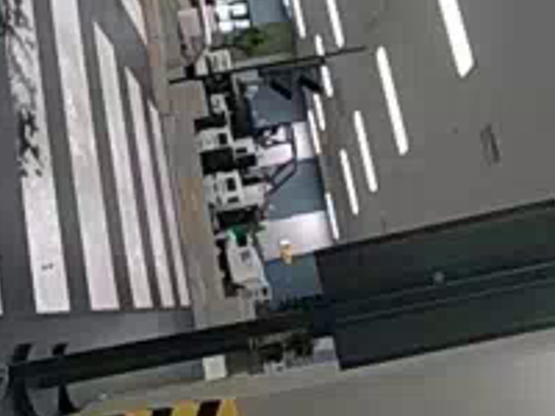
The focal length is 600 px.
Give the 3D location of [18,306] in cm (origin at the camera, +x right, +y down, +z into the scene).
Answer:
(-104.3, 39.6, 233.4)

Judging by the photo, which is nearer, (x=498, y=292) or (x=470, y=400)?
(x=498, y=292)

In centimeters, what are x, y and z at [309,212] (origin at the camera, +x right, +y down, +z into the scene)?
(33.7, 4.4, 686.3)

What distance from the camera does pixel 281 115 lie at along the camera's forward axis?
6752 millimetres

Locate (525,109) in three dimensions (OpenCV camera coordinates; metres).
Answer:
(1.454, -0.585, 3.690)

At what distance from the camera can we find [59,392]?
8.281 feet

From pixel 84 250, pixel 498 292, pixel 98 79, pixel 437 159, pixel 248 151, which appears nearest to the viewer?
pixel 498 292

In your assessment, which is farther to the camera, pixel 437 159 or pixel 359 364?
pixel 437 159

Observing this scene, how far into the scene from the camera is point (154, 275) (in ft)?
16.249

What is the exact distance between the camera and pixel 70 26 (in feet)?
12.687

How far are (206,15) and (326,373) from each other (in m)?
4.926

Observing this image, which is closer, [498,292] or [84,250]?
[498,292]

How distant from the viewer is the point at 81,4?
423.6 centimetres

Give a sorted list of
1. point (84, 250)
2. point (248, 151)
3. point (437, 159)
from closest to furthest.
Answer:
point (84, 250)
point (437, 159)
point (248, 151)

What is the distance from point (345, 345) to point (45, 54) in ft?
8.135

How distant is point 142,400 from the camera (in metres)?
2.490

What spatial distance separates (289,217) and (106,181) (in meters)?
3.120

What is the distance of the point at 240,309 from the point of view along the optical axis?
6.766m

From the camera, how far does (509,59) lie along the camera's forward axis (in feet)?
12.424

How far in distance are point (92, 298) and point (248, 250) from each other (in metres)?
3.633

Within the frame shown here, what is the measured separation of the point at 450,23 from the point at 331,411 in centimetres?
316.9

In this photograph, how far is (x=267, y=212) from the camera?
6855 millimetres

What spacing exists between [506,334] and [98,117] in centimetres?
321.5
